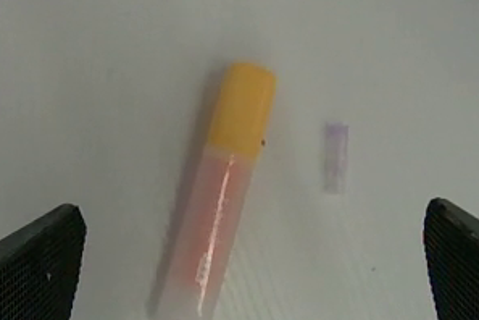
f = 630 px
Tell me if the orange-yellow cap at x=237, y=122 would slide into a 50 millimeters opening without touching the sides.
Yes.

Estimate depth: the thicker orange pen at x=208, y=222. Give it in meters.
0.263 meters.

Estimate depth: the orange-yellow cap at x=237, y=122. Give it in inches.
10.8 inches.

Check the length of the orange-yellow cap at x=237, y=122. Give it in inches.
1.6 inches.

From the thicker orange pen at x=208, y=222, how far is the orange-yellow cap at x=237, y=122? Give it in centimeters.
4.5 centimeters.

